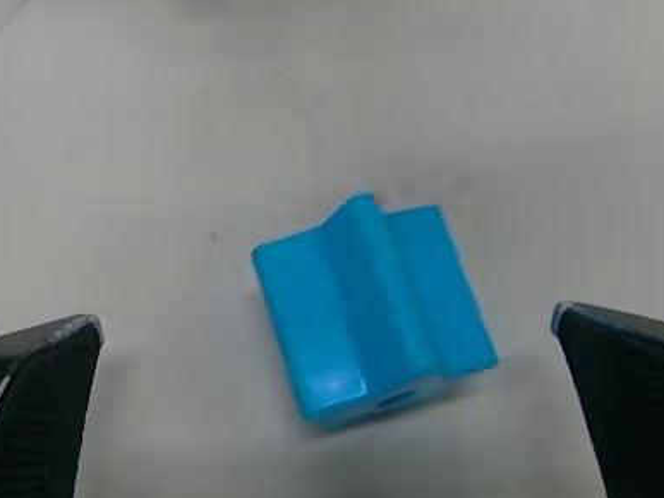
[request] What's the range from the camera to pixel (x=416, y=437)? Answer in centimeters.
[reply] Depth: 11 cm.
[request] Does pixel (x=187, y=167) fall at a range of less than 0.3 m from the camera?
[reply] yep
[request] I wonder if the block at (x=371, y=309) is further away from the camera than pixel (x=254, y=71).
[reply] nope
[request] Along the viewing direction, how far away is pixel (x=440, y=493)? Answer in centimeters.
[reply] Pixel (x=440, y=493) sits about 11 cm away.
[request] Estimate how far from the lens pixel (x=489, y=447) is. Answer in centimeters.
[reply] Approximately 11 cm.
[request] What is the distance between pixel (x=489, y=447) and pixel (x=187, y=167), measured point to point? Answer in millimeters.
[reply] It's about 76 mm.
